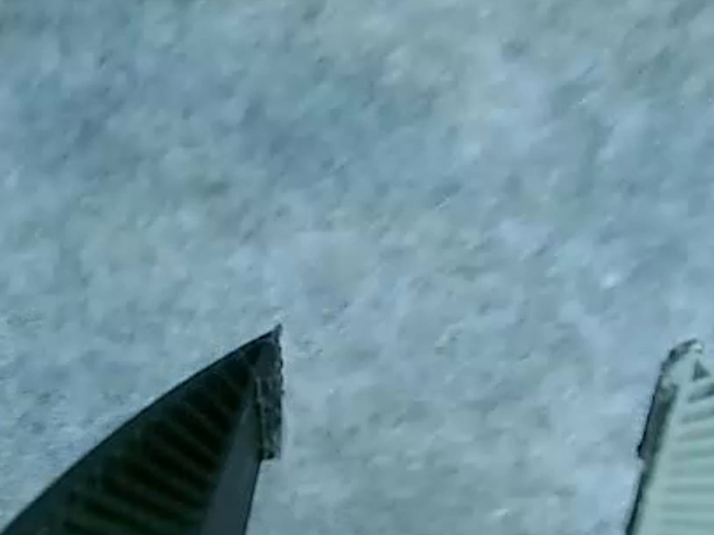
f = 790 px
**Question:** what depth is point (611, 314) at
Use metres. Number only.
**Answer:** 0.160

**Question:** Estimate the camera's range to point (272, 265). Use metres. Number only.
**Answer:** 0.155

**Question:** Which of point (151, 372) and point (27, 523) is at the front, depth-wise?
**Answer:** point (27, 523)

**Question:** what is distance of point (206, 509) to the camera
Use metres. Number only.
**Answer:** 0.095

